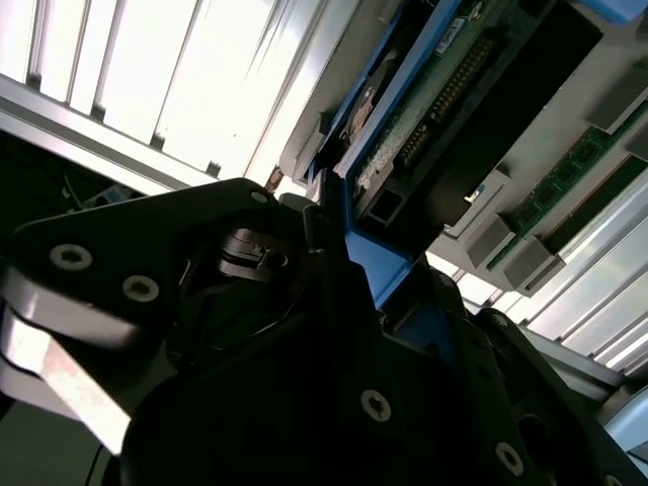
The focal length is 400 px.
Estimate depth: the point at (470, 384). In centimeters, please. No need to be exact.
About 8 cm.
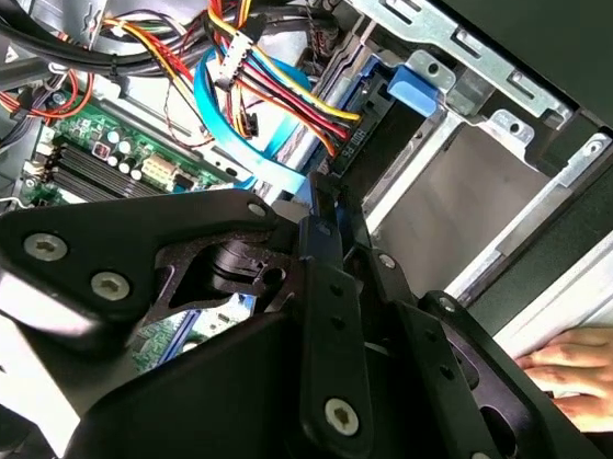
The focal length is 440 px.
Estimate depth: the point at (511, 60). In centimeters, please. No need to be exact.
About 13 cm.
